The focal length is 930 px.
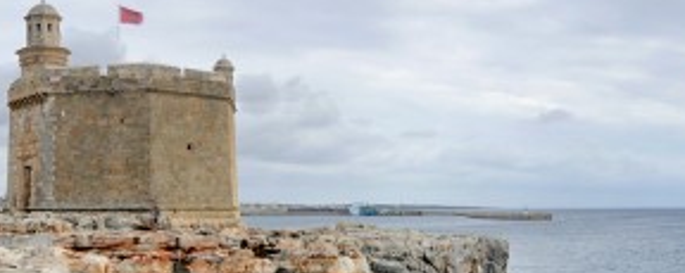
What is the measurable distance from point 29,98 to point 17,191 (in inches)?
142

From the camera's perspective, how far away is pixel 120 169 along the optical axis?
32.1m

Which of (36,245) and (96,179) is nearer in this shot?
(36,245)

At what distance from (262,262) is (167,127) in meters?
9.79

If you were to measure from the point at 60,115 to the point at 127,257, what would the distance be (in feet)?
43.1

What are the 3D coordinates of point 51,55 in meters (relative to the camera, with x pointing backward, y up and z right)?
(-35.03, 2.92, -10.49)

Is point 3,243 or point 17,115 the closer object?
point 3,243

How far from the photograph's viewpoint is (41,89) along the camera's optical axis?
32.7 m

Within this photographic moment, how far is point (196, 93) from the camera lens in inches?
1303

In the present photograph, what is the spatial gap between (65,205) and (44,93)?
389 cm

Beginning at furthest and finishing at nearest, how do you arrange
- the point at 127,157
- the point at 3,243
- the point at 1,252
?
the point at 127,157 > the point at 3,243 > the point at 1,252

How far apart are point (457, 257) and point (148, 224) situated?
30086 mm

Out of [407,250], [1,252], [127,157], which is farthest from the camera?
[407,250]

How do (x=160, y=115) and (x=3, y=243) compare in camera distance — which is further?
(x=160, y=115)

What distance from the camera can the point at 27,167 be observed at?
34.4 meters

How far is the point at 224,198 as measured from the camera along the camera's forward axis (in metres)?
34.1

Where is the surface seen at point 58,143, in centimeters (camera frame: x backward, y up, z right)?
(-3255, -26, -953)

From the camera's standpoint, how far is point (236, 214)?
3523 centimetres

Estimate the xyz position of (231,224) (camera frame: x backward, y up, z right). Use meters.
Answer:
(-33.69, -3.16, -3.91)

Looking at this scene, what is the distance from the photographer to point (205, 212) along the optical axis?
3332cm

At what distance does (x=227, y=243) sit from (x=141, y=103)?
32.1 ft

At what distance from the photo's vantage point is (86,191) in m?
32.3

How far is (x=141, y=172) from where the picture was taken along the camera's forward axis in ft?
105
